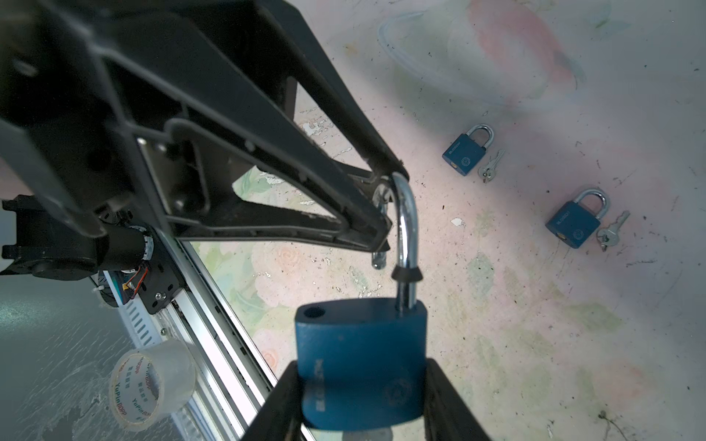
What's the camera's distance to the surface at (82,372) in centimeters? Leave out the unit.
40.0

Taking depth into account, what's the distance between the loose key near (489,168) and the surface at (305,352) in centimeters? Leave out the unit.
31.3

The surface at (177,294) vs the loose key near (489,168), which is nearer the lens?
loose key near (489,168)

What is the depth value of the surface at (545,183) in centimeters? Leave out the unit.
29.6

Taking depth into account, what's the distance between the surface at (592,258) and the surface at (177,294) in centimeters? Leave out the unit.
54.9

distance camera the surface at (544,40)
Use centimeters. Leave out the unit.
31.7

What's the 3D distance the surface at (545,183) to the surface at (544,40) in centimeters? Leave out the unit.
17.6

